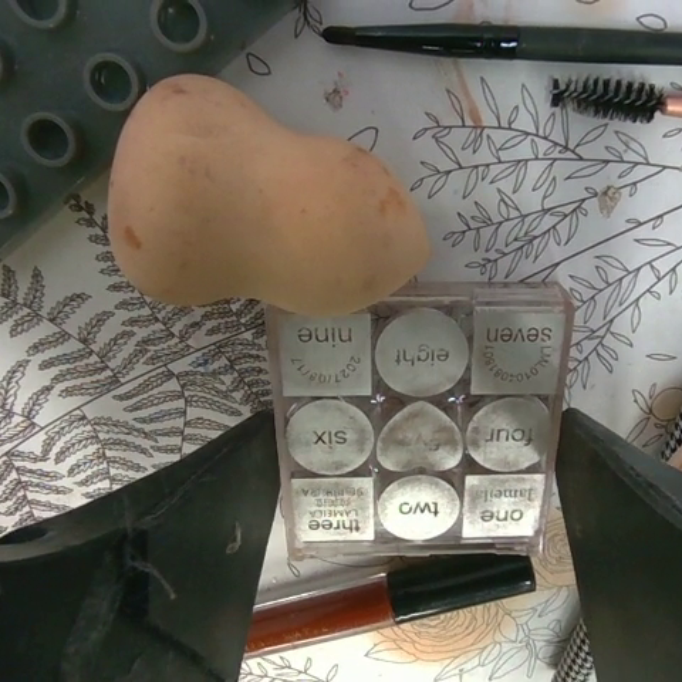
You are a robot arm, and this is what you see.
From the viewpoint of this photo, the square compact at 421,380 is 12.6 cm away.
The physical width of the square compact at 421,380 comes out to 5.9 cm.
